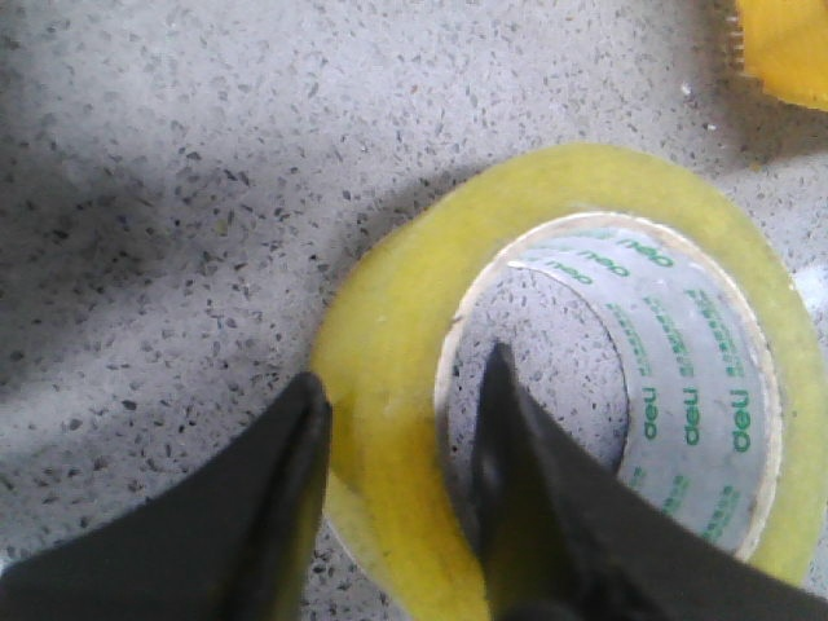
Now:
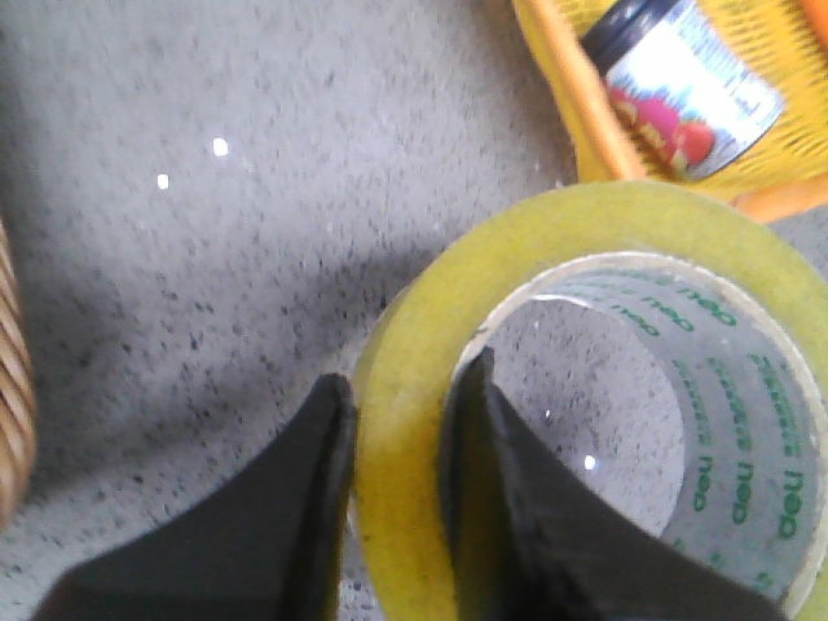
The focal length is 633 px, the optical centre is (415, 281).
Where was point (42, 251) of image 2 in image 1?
[8, 68]
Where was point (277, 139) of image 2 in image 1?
out of view
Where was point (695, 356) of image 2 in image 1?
moved
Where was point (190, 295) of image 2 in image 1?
[219, 158]
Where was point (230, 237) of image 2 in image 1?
[279, 83]
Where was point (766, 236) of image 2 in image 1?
moved
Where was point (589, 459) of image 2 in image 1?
hidden
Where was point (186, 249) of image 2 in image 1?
[217, 91]
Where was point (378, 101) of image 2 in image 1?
out of view
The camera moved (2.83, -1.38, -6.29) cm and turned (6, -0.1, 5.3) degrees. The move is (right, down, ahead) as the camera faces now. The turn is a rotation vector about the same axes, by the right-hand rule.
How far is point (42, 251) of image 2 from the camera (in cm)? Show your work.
Same point in image 1: (8, 68)
Lens distortion: small
Corrected for the turn = (8, 68) rotated by (-6, 0.1, -5.3) degrees = (6, 177)
Disparity in y = 177 - 251 = -74 px
Pixels from centre = 177 - 281 = -104 px
Depth = (focal length * move down - pixels from centre * move ahead) / disparity = (633 * (-1.38) - (-104) * (-6.29)) / (-74) = (-873.54 - 654.16) / (-74) = -1527.7 / (-74) = 20.6 cm
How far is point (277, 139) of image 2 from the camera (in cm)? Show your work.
Same point in image 1: out of view, so can't triangulate
Depth by eye ≈ 24.3 cm
